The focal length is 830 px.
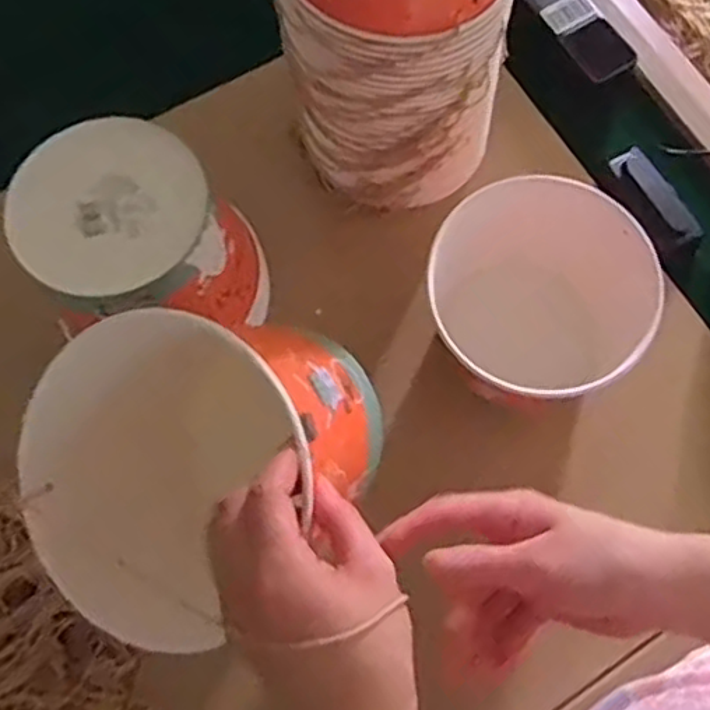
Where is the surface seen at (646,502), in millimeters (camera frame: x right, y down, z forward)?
(221, 110, 618)

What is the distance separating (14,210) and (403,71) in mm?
267

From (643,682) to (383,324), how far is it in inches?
13.39

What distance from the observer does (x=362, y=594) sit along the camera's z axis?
35.5 cm

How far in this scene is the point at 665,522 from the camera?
24.26 inches

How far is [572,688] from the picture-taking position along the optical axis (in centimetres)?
62.7

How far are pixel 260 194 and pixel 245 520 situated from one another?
1.326ft

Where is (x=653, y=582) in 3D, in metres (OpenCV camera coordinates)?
(0.139, 0.104, 0.382)

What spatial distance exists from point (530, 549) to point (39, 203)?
1.245ft

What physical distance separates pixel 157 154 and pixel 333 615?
34.5 centimetres

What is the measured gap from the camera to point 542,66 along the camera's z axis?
2.394 ft

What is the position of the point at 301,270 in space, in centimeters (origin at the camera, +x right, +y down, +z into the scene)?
(-4.4, -7.5, 71.3)

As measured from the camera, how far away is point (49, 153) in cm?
55.4

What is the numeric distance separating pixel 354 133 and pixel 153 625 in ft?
1.193

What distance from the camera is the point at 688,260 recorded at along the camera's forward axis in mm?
687

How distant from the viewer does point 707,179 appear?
2.335 feet

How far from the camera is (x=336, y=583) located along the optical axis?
13.80 inches

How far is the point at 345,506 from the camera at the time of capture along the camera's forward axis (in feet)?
1.269
